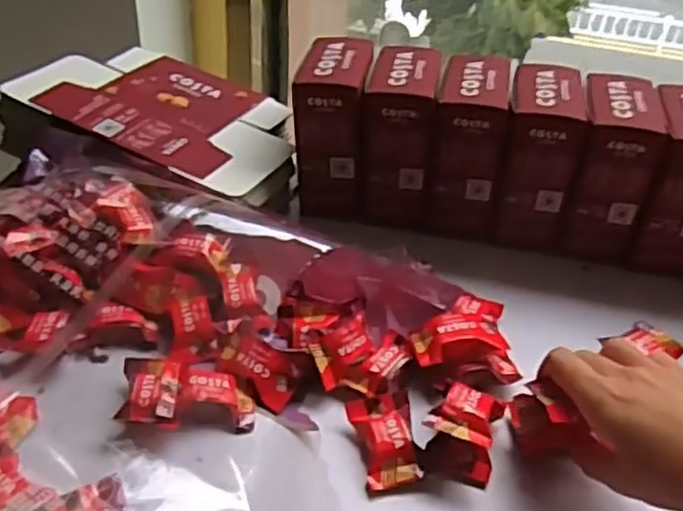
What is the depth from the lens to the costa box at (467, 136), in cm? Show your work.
Edge pixels: (479, 55), (461, 238)
Physical span parallel to the image plane ≈ 15.3 cm
Apparent span = √((479 − 461)² + (238 − 55)²) = 184 px
Focal length ≈ 700 px
Depth = focal length × physical span / apparent span = 700 × 15.3 / 184 = 58.2 cm
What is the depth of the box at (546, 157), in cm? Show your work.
Edge pixels: (556, 65), (530, 248)
Physical span parallel to the image plane ≈ 15.1 cm
Apparent span = √((556 − 530)² + (248 − 65)²) = 185 px
Depth = focal length × physical span / apparent span = 700 × 15.1 / 185 = 57.1 cm
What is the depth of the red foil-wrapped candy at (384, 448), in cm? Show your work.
Edge pixels: (371, 397), (390, 490)
Physical span parallel to the image plane ≈ 5.6 cm
Apparent span = √((390 − 371)² + (490 − 397)²) = 95 px
Depth = focal length × physical span / apparent span = 700 × 5.6 / 95 = 41.3 cm
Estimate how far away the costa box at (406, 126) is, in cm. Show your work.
Edge pixels: (407, 46), (384, 225)
Physical span parallel to the image plane ≈ 15.2 cm
Apparent span = √((407 − 384)² + (225 − 46)²) = 180 px
Depth = focal length × physical span / apparent span = 700 × 15.2 / 180 = 59.1 cm
